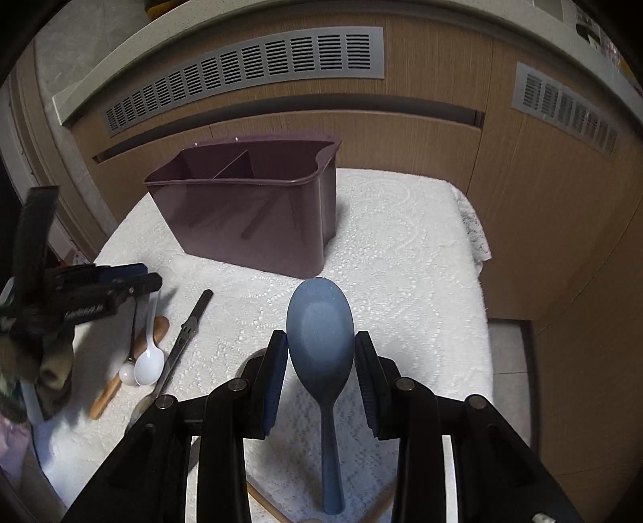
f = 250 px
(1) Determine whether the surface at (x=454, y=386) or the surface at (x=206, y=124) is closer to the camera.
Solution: the surface at (x=454, y=386)
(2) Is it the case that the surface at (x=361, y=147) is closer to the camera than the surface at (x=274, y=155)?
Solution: nope
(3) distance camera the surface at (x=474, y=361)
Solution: ~16.4 cm
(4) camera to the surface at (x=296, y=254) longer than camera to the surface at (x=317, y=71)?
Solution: nope
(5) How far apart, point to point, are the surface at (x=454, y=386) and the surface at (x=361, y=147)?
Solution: ~33.8 cm
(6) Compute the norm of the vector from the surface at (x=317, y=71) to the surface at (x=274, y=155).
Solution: ~17.2 cm
